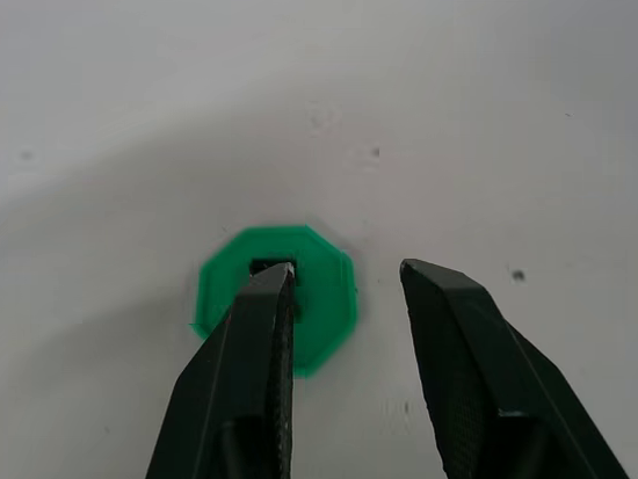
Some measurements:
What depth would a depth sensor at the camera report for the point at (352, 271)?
Approximately 14.0 centimeters

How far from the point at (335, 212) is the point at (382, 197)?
Approximately 1.7 centimeters

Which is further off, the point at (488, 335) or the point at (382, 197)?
The point at (382, 197)

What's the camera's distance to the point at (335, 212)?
Approximately 15.8 centimeters

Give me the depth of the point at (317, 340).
Approximately 12.6 centimeters

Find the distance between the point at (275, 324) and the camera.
Approximately 7.2 centimeters

